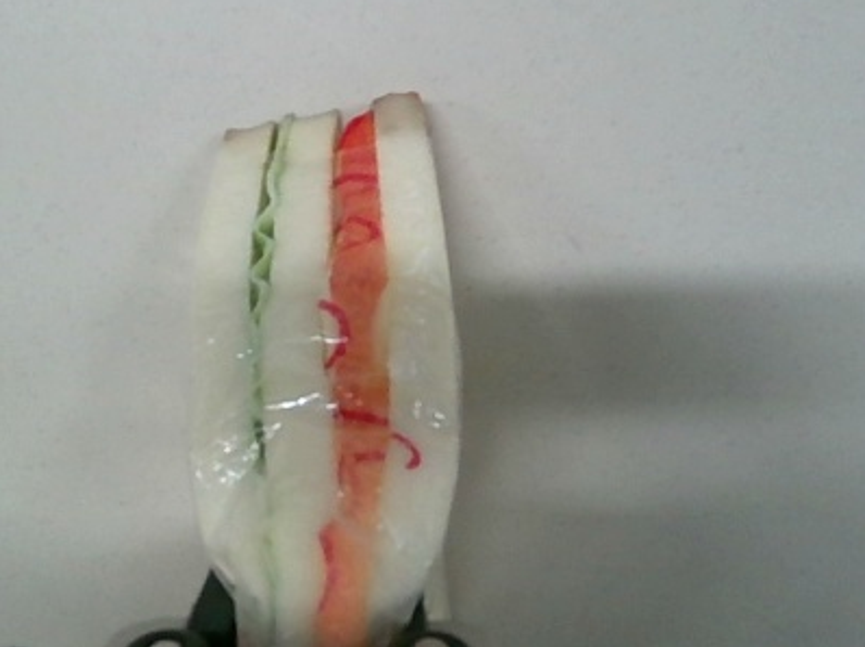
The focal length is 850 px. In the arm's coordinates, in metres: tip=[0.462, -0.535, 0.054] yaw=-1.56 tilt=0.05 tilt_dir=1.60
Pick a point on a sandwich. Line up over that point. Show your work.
Sandwich: pixel (329, 411)
Spot straight below the gripper: (323, 582)
Offset right in the picture: about 0.003 m
Offset up in the picture: about 0.039 m
Picture right, in the arm's axes = (cos(yaw), sin(yaw)) = (cos(-1.56), sin(-1.56)) = (0.011, -1.000)
Picture up, in the arm's axes = (-sin(yaw), cos(yaw)) = (1.000, 0.011)
Move = offset right * picture right + offset up * picture up = 0.003 * (0.011, -1.000) + 0.039 * (1.000, 0.011) = (0.039, -0.003) m
Target = tip + move = (0.462, -0.535) + (0.039, -0.003) = (0.501, -0.538) m
Length of the move = sqrt(0.039^2 + (-0.003)^2) = 0.039 m
Already lined up (within 0.02 m)? 0.039 >= 0.02, so no
